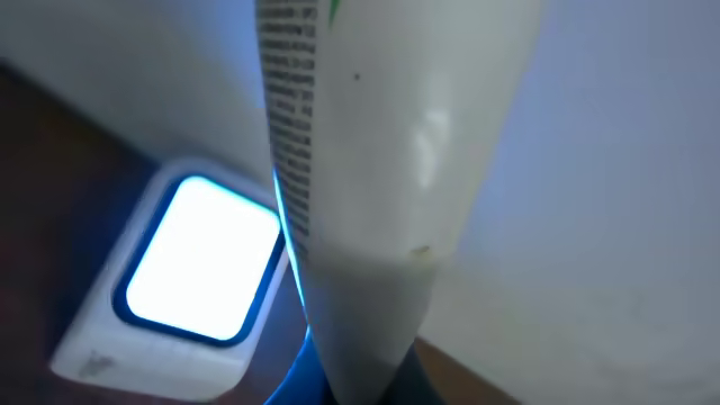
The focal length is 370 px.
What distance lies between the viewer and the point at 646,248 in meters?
0.23

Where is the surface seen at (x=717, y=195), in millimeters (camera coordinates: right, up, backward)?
(188, 3, -189)

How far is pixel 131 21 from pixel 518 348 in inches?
15.81

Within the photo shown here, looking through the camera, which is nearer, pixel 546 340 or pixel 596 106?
pixel 596 106

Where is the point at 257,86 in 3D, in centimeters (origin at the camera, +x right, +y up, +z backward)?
(-6.0, 7.0, -22.0)

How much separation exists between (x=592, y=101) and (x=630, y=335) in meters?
0.22

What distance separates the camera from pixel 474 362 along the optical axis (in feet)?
1.27

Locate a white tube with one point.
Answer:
(383,169)

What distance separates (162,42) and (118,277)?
14.1cm

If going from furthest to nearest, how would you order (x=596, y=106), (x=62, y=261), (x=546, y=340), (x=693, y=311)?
(x=546, y=340) → (x=693, y=311) → (x=62, y=261) → (x=596, y=106)

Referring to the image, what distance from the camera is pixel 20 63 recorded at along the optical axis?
23.5 centimetres

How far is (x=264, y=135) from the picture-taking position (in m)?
0.24

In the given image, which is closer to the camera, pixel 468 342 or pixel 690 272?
pixel 690 272

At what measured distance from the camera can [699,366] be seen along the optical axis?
293 millimetres

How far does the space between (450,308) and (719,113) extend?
23.0cm

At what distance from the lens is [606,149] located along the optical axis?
0.19m

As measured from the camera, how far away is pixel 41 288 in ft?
0.66

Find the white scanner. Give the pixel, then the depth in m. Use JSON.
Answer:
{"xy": [192, 259], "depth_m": 0.191}

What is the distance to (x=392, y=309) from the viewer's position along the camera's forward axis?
68 millimetres
